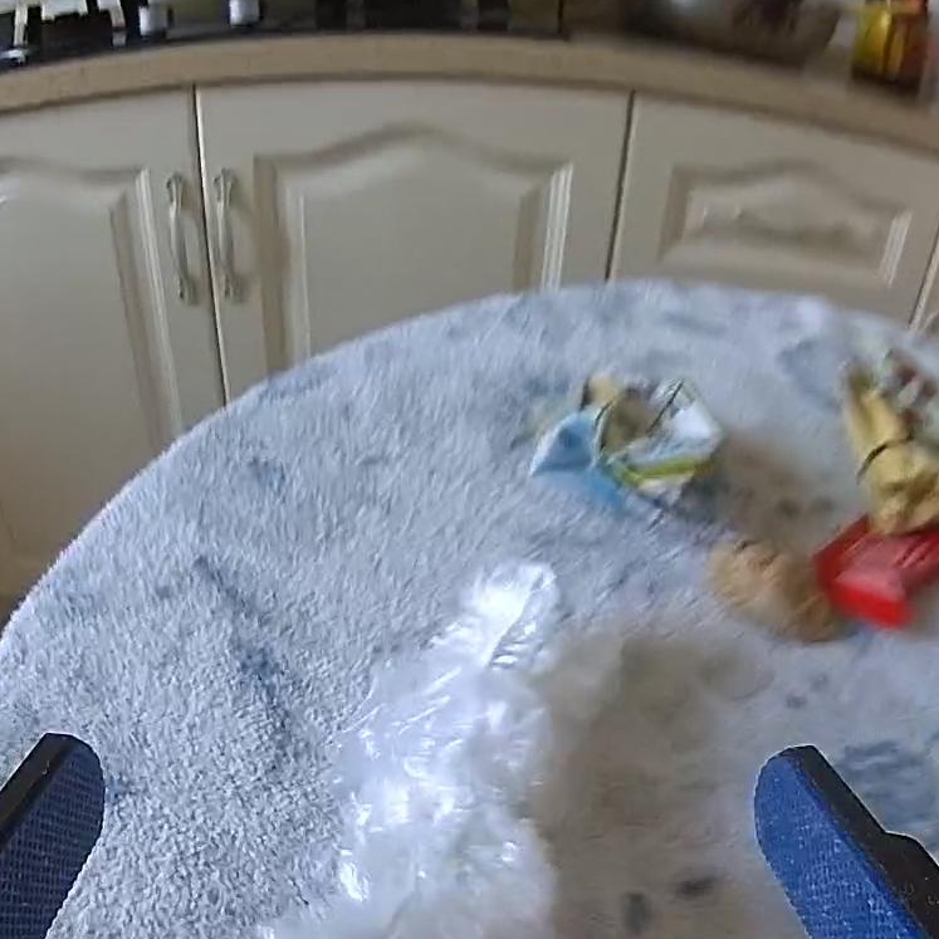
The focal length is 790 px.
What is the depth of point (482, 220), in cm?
69.8
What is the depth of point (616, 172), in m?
0.670
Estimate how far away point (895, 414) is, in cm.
24.3
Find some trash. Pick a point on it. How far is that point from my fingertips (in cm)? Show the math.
Where the fingertips would meet: at (424, 727), depth ≈ 13.1 cm
Trash: at (642, 441), depth ≈ 22.2 cm
Forward = object depth - fingertip depth = 22.2 - 13.1 = 9.1 cm
Right of the fingertips ≈ 6.3 cm
Down from the fingertips ≈ -5.8 cm
Total distance = √(forward² + right² + down²) = √(9.1² + 6.3² + (-5.8)²) = 12.5 cm
